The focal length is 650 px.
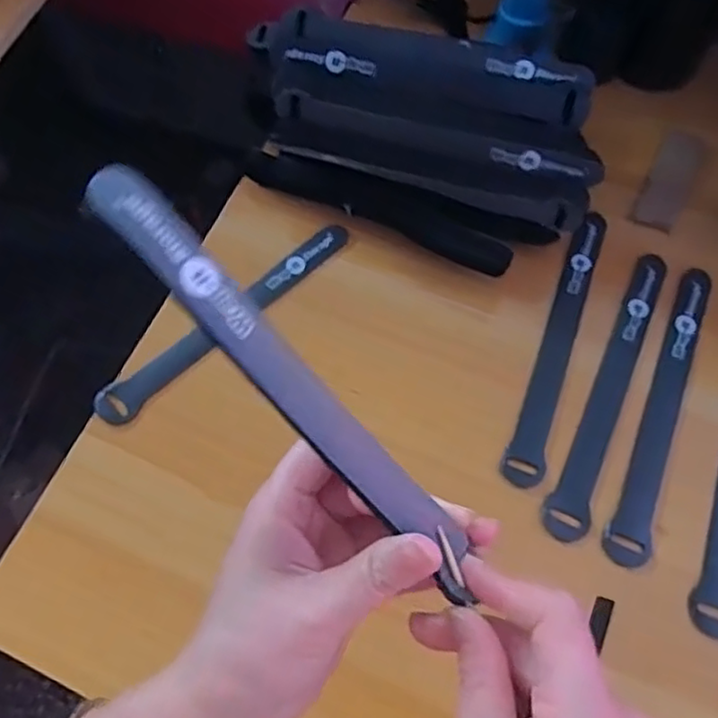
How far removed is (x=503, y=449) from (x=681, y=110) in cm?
32.9

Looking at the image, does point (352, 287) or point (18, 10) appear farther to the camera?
point (18, 10)

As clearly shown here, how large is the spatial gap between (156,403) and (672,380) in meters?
0.324

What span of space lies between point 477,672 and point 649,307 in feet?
0.950

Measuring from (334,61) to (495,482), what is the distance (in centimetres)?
28.7

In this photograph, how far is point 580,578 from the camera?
0.361 meters

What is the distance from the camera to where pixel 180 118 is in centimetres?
117.2

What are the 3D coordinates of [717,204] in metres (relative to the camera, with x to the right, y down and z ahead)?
(0.260, -0.112, 0.474)

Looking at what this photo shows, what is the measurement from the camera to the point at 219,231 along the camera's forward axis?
47.3 centimetres

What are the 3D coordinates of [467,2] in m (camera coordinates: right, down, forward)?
(0.096, -0.318, 0.582)

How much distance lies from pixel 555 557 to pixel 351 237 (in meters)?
0.248

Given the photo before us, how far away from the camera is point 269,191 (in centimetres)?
49.2

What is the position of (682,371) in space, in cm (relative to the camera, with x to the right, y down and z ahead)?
(20.4, 0.8, 41.1)

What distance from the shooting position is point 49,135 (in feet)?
3.453

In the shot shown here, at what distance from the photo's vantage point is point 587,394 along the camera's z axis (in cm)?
40.7

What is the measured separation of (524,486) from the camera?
1.258ft

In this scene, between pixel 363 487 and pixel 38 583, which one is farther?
pixel 38 583

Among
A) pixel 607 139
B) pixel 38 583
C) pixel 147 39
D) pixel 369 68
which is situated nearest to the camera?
pixel 38 583

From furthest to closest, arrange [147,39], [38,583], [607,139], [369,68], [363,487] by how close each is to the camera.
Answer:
1. [147,39]
2. [607,139]
3. [369,68]
4. [38,583]
5. [363,487]

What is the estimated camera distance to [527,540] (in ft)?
1.208

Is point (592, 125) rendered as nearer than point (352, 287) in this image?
No

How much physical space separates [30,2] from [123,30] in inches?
23.22

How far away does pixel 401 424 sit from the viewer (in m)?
0.402
